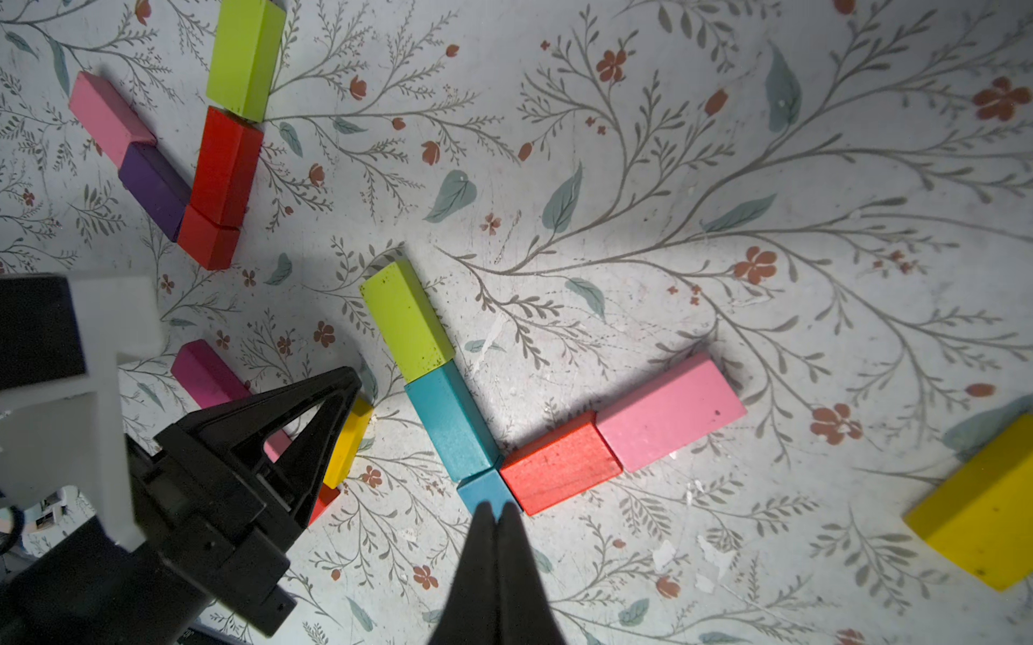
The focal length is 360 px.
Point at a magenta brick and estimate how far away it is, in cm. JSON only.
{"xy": [206, 374], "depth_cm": 25.7}
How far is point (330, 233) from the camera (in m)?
0.225
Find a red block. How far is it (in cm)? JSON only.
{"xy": [559, 463], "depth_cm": 18.9}
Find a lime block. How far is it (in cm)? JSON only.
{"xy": [406, 320], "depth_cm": 20.2}
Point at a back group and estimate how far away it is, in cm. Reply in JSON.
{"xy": [223, 167], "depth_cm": 22.2}
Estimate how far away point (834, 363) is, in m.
0.159
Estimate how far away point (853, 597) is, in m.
0.172
